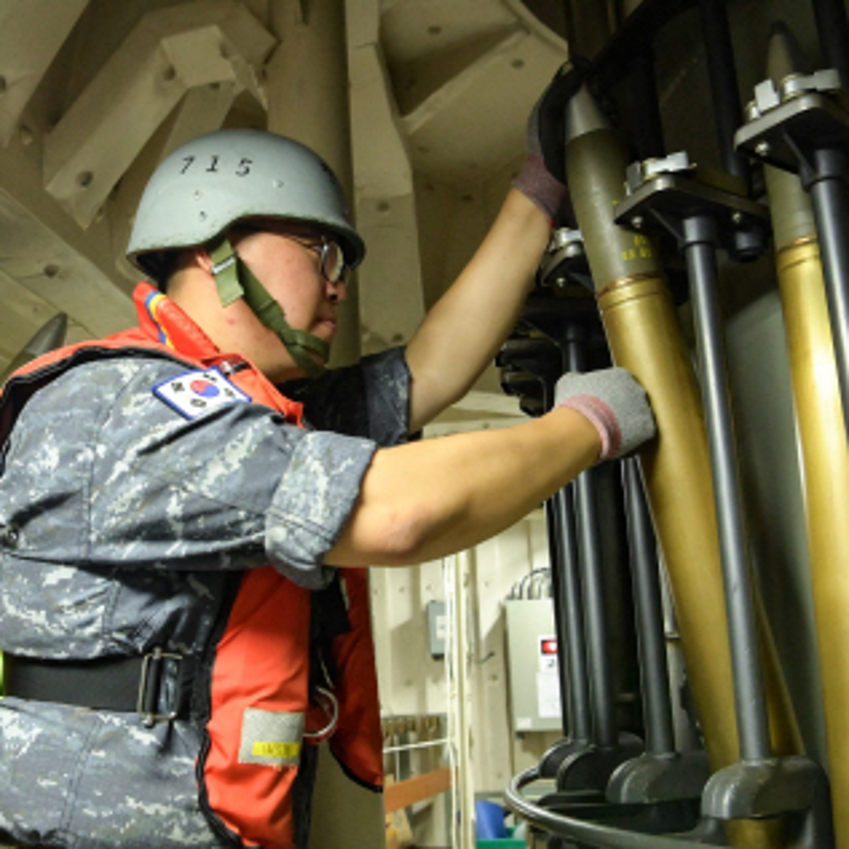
Measure the width of the camouflage sleeve near column 170, row 480 from the image.
[a] 0.20 metres
[b] 0.12 metres
[c] 0.35 metres
[a]
Which is closer to the camera if you compare the sailor wearing glasses and the gray combat helmet near column 237, row 194?
[a] the gray combat helmet
[b] the sailor wearing glasses
[b]
How far is the camouflage sleeve near column 170, row 480 from where the picture was taken?
[a] 0.89 metres
[b] 1.40 metres
[c] 0.56 metres
[d] 2.20 metres
[b]
